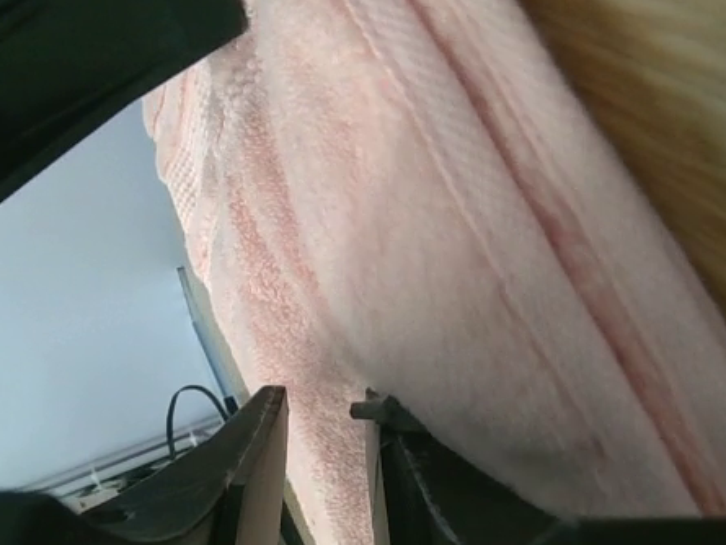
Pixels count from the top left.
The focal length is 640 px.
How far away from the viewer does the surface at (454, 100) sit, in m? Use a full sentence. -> Measured from the camera, the surface at (454, 100) is 0.085 meters away.
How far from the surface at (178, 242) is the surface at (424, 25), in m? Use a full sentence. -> A string stretched from the surface at (424, 25) to the surface at (178, 242) would measure 0.716 meters.
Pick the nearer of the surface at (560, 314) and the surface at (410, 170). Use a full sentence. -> The nearer to the camera, of the surface at (560, 314) and the surface at (410, 170), is the surface at (560, 314).
